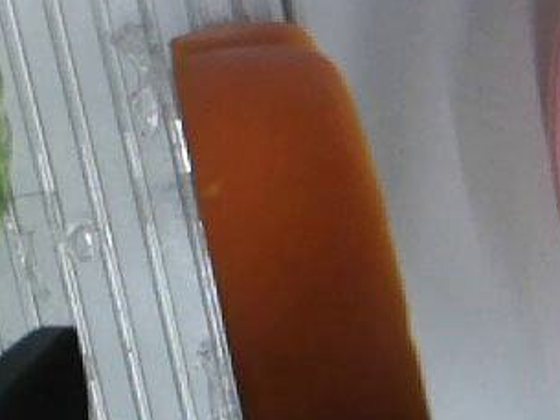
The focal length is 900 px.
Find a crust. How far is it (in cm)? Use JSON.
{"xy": [311, 299], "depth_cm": 8.7}
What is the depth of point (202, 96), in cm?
9.3
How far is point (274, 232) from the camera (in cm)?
8.8
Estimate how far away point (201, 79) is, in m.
0.095
